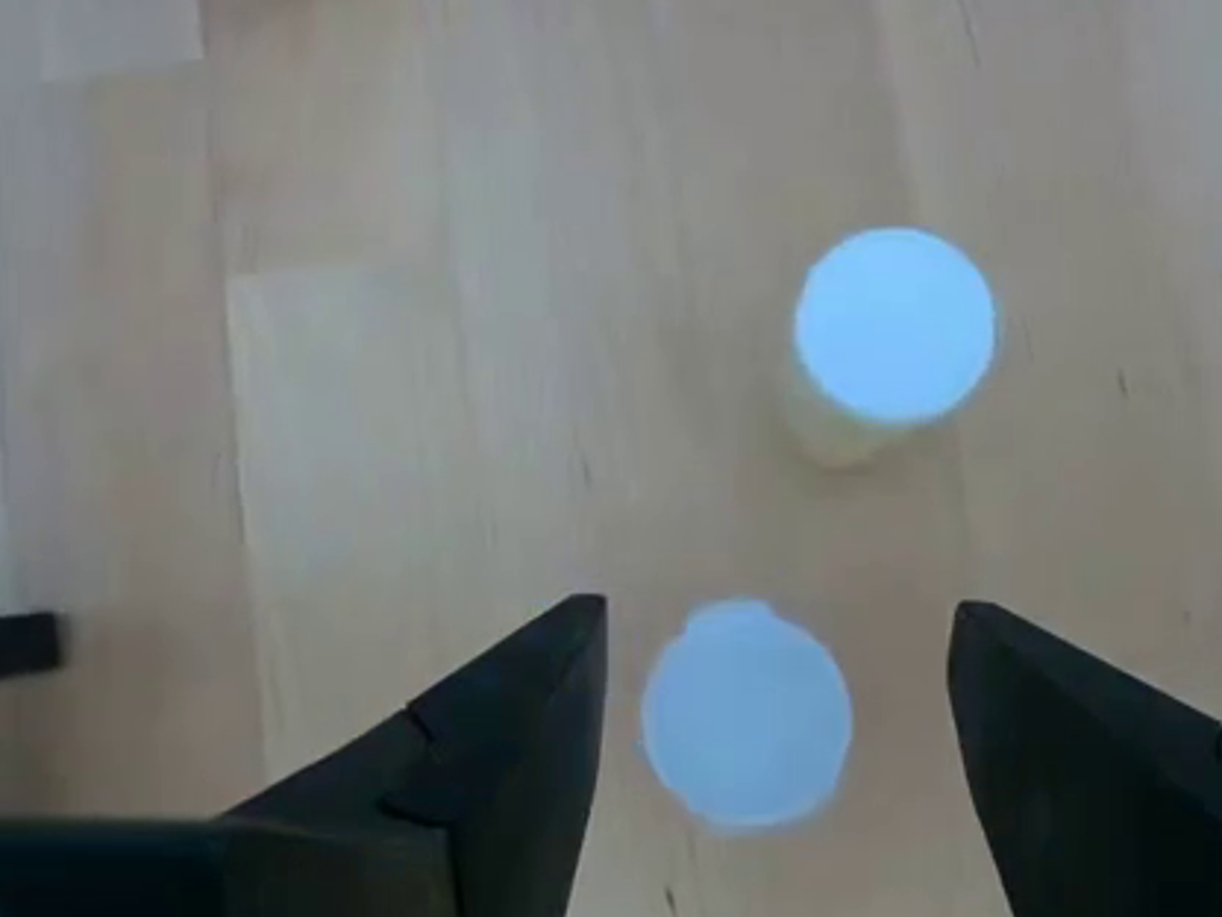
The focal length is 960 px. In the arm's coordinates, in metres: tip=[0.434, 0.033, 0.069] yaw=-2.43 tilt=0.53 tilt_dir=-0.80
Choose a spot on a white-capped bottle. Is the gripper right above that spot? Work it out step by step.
White-capped bottle: pixel (747, 712)
Where the gripper would land: (780, 644)
Gap right in the picture ≈ -0.004 m
Gap up in the picture ≈ -0.007 m
Picture right, in the arm's axes = (cos(yaw), sin(yaw)) = (cos(-2.43), sin(-2.43)) = (-0.757, -0.653)
Picture up, in the arm's axes = (-sin(yaw), cos(yaw)) = (0.653, -0.757)
Move = gap right × picture right + gap up × picture up = -0.004 × (-0.757, -0.653) + (-0.007) × (0.653, -0.757) = (-0.002, 0.008) m
Target = tip + move = (0.434, 0.033) + (-0.002, 0.008) = (0.432, 0.041) m
Length of the move = √((-0.002)² + 0.008²) = 0.008 m
Lined up (within 0.02 m)? 0.008 < 0.02, so yes
